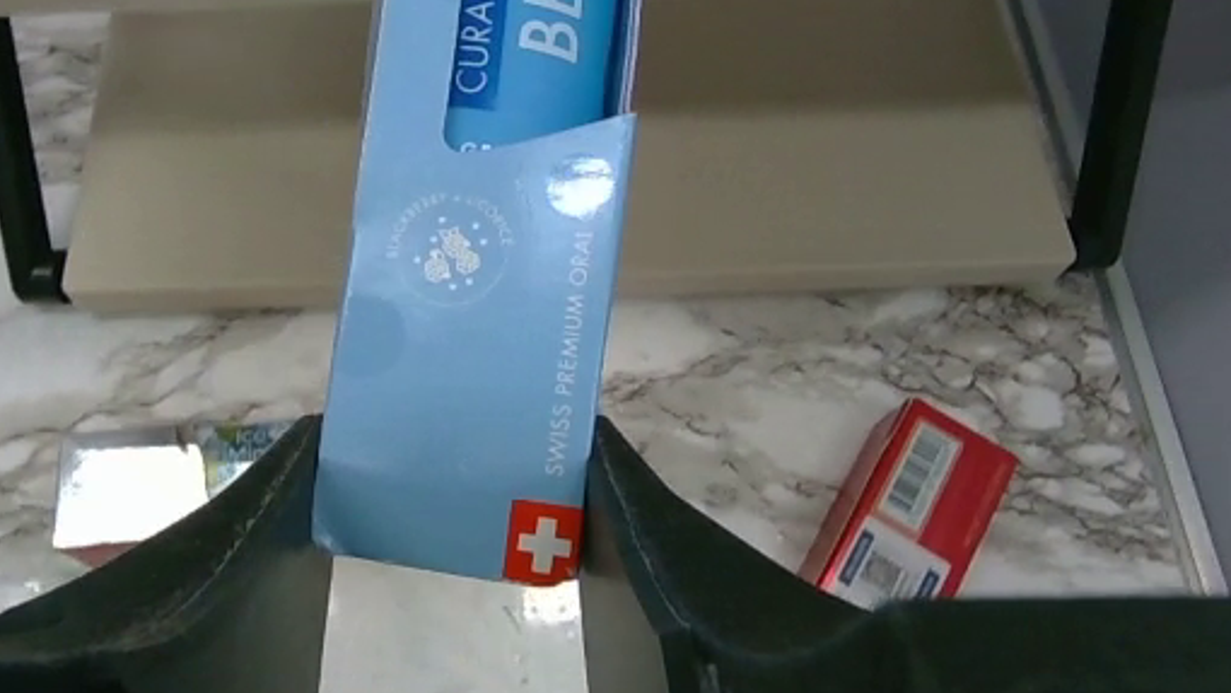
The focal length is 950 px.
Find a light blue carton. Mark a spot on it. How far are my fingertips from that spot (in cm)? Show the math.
Where the fingertips would meet: pixel (455, 437), depth ≈ 14.9 cm
Light blue carton: pixel (457, 428), depth ≈ 12.5 cm
Forward = object depth − fingertip depth = 12.5 − 14.9 = -2.4 cm
Right of the fingertips ≈ 0.1 cm
Down from the fingertips ≈ -0.4 cm
Straight-line distance = √(forward² + right² + down²) = √((-2.4)² + 0.1² + (-0.4)²) = 2.4 cm
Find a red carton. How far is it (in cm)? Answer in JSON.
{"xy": [913, 510], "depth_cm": 37.6}
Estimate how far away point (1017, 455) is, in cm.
42.6
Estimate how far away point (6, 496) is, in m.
0.42
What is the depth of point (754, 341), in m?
0.45
